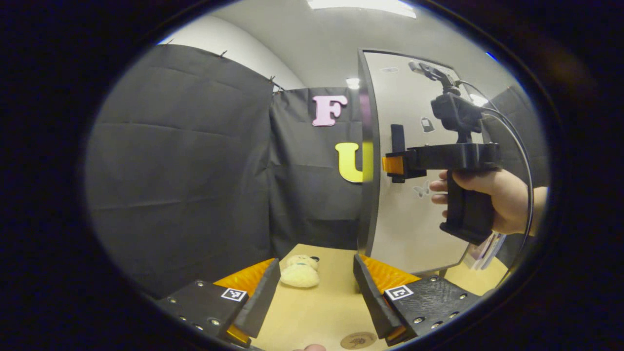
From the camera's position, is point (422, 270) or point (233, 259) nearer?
point (422, 270)

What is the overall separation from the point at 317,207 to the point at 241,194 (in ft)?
1.658

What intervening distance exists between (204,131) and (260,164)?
1.621 ft

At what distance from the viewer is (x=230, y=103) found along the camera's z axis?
0.771 m

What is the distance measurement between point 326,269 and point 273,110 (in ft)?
4.208

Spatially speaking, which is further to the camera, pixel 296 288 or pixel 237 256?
pixel 237 256

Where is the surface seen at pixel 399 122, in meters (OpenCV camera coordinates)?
(0.213, -0.153, 0.311)

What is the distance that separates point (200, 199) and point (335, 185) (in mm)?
810

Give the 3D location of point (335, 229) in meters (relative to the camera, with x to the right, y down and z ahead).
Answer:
(0.164, 0.398, 1.002)

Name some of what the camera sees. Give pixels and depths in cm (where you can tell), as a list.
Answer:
- small cream plush toy (300, 272): 42.7 cm
- handle (398, 138): 29.2 cm
- tall grey cabinet door (414, 220): 31.3 cm
- round brown coaster (358, 340)
- wooden table (312, 311)

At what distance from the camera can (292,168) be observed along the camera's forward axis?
1082mm

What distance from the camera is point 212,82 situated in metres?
0.599

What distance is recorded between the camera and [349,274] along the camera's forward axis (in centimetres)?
49.6

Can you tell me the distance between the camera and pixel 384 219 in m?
0.337

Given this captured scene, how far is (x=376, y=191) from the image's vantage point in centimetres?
34.6

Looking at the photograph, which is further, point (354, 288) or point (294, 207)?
point (294, 207)

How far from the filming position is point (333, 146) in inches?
42.24

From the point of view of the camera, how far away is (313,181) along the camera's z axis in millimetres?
1045
